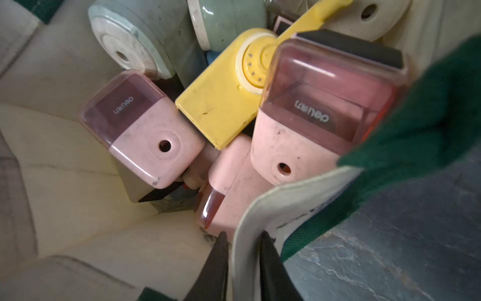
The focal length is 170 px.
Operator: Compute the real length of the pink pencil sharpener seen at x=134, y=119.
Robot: About 78 millimeters.
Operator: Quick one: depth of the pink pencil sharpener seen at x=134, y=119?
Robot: About 118 millimeters.
